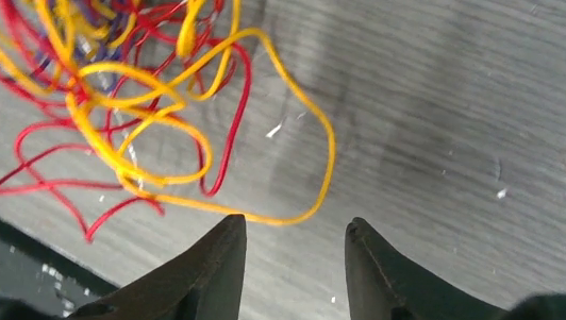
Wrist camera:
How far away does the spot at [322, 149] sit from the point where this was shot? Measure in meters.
0.161

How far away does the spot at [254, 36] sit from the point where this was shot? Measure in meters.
0.157

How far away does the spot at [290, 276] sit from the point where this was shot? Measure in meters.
0.187

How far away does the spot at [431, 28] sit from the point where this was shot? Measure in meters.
0.133

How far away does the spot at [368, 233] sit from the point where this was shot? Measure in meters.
0.123

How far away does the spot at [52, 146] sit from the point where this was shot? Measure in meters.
0.217

